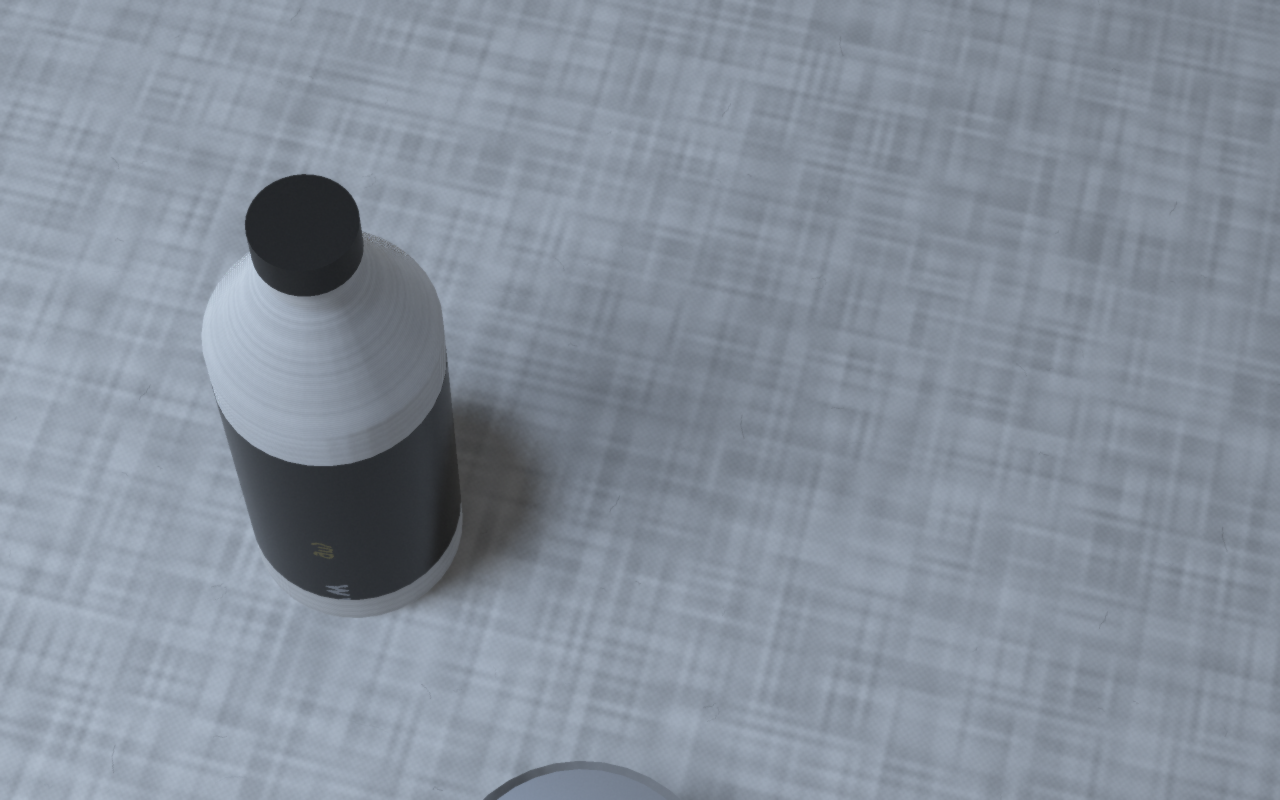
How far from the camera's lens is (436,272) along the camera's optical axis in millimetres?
825

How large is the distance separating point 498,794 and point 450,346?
0.579 feet

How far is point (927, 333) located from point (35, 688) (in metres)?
0.323

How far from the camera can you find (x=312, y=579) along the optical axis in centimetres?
73.9

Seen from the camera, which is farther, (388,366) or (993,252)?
(993,252)

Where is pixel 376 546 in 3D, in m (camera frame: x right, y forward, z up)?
(-0.081, 0.718, -0.045)

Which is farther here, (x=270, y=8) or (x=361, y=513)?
(x=270, y=8)

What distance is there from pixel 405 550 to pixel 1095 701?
227 mm

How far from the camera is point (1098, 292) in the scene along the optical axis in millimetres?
828

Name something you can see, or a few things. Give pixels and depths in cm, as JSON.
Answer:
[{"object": "bottle", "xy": [336, 403], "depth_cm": 64.3}]

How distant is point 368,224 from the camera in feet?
2.734

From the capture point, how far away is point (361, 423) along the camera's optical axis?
2.128ft

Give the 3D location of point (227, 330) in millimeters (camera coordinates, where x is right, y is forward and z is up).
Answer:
(-114, 647, 19)

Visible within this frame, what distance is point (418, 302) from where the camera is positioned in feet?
2.152

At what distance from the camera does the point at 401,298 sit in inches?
25.51

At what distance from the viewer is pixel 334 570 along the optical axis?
0.729 m

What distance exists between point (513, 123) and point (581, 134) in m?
0.025

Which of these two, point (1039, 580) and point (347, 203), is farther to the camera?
point (1039, 580)
